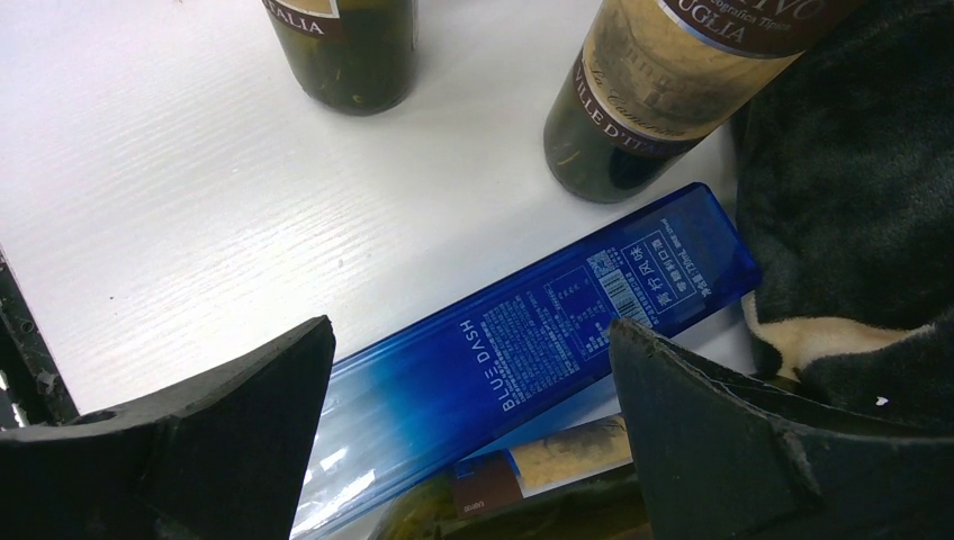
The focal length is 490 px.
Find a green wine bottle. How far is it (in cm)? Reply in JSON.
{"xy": [345, 38], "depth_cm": 22.1}
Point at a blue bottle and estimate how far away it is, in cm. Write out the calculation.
Location: (455, 379)
Opposite edges: (466, 298), (533, 417)
Size in the image = √((533 − 466)² + (417 − 298)²) = 137 px
True size ≈ 5.8 cm
Distance = focal length × true size / size in the image = 490 × 5.8 / 137 = 20.7 cm
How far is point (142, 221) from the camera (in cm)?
26.4
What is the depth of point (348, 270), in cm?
26.9
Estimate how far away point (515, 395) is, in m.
0.205
